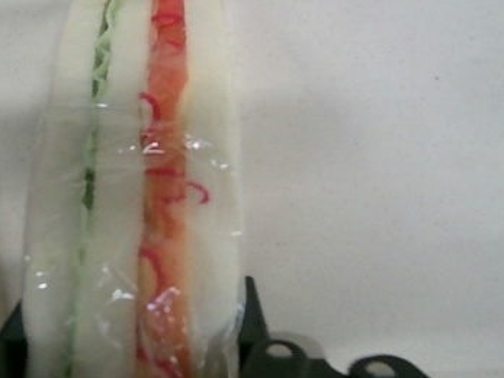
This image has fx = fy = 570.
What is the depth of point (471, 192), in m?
0.200
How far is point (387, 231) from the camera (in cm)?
20.4
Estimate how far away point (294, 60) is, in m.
0.196
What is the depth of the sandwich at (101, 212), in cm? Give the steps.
True size: about 5.2 cm
Opposite edges: (26, 212), (240, 212)
Apparent size = 240 - 26 = 214 px
Depth = focal length * true size / apparent size = 570 * 5.2 / 214 = 13.9 cm
